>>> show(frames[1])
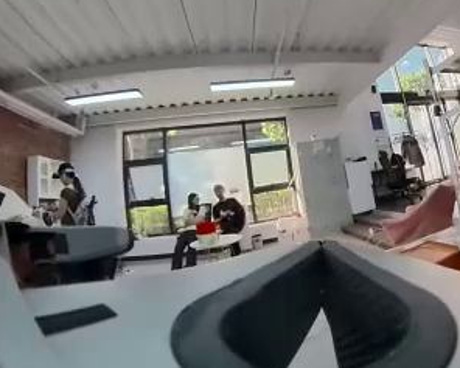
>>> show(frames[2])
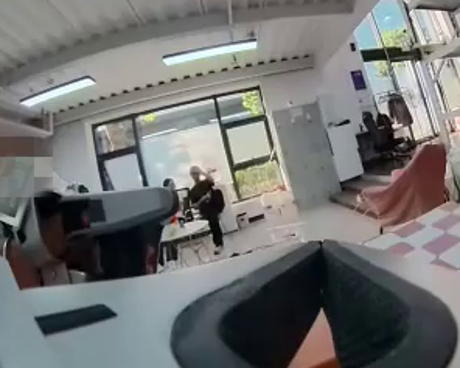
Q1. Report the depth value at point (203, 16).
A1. That's 246 centimetres.

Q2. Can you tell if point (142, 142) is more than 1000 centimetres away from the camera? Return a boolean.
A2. false

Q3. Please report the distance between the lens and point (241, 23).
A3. The camera is 247 centimetres from point (241, 23).

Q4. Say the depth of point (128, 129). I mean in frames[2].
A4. Approximately 495 centimetres.

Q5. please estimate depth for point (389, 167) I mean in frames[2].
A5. I'd say 371 centimetres.

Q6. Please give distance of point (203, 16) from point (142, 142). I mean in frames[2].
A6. My estimate is 304 centimetres.

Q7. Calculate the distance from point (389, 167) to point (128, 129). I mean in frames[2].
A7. Best guess: 526 centimetres.

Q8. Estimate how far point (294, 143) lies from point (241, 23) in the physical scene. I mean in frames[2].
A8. About 223 centimetres.

